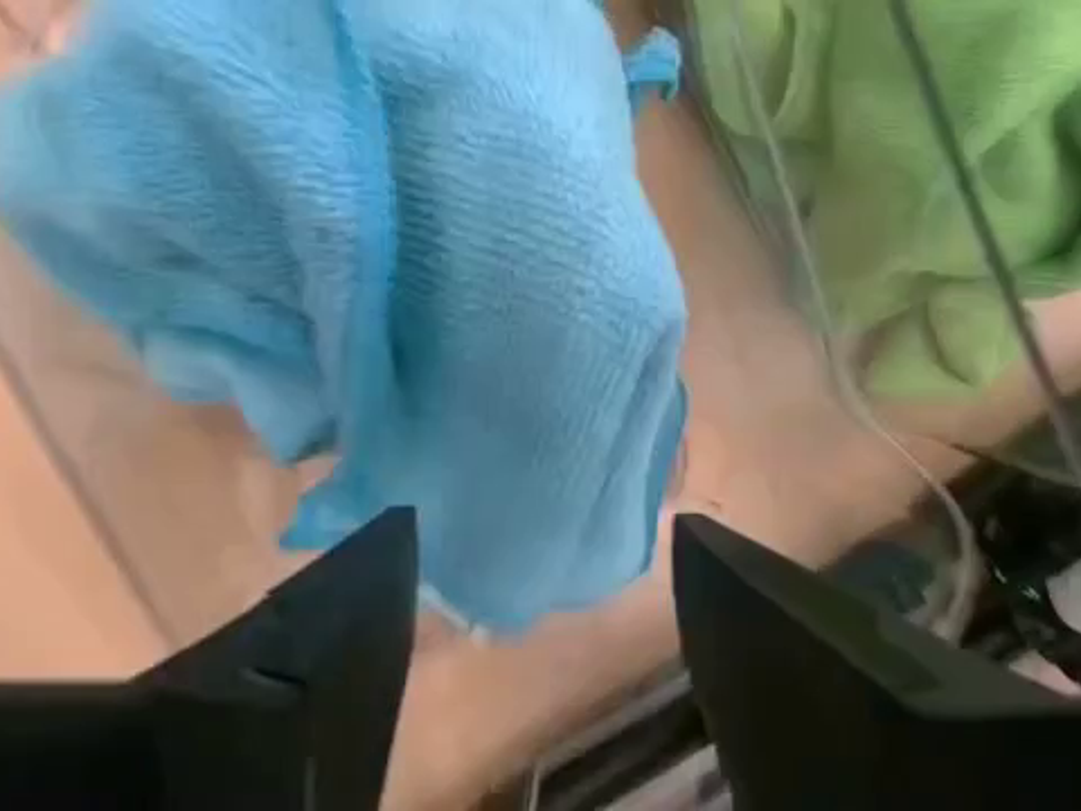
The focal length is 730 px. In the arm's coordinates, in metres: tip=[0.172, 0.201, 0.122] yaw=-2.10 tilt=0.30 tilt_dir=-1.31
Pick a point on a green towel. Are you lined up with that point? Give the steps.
Green towel: pixel (1066, 70)
Spot straight below the gripper: (427, 404)
Gap right in the picture ~ 0.148 m
Gap up in the picture ~ 0.091 m
Picture right, in the arm's axes = (cos(yaw), sin(yaw)) = (cos(-2.10), sin(-2.10)) = (-0.505, -0.863)
Picture up, in the arm's axes = (-sin(yaw), cos(yaw)) = (0.863, -0.505)
Move = gap right * picture right + gap up * picture up = 0.148 * (-0.505, -0.863) + 0.091 * (0.863, -0.505) = (0.004, -0.174) m
New position = tip + move = (0.172, 0.201) + (0.004, -0.174) = (0.176, 0.027) m
Length of the move = sqrt(0.004**2 + (-0.174)**2) = 0.174 m
Lined up (within 0.02 m)? 0.174 >= 0.02, so no
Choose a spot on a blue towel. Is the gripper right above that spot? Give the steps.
Blue towel: pixel (314, 181)
Spot straight below the gripper: (427, 404)
Gap right in the picture ~ -0.033 m
Gap up in the picture ~ 0.052 m
Picture right, in the arm's axes = (cos(yaw), sin(yaw)) = (cos(-2.10), sin(-2.10)) = (-0.505, -0.863)
Picture up, in the arm's axes = (-sin(yaw), cos(yaw)) = (0.863, -0.505)
Move = gap right * picture right + gap up * picture up = -0.033 * (-0.505, -0.863) + 0.052 * (0.863, -0.505) = (0.062, 0.002) m
New position = tip + move = (0.172, 0.201) + (0.062, 0.002) = (0.234, 0.203) m
Length of the move = sqrt(0.062**2 + 0.002**2) = 0.062 m
Lined up (within 0.02 m)? 0.062 >= 0.02, so no
